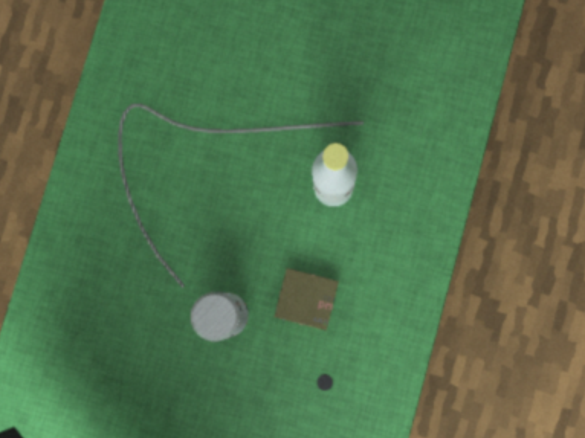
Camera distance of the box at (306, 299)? approximately 103.8 centimetres
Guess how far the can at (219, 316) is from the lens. approximately 94.5 centimetres
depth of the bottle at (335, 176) approximately 90.1 centimetres
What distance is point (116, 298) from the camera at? approximately 107.8 centimetres
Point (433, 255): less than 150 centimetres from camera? yes
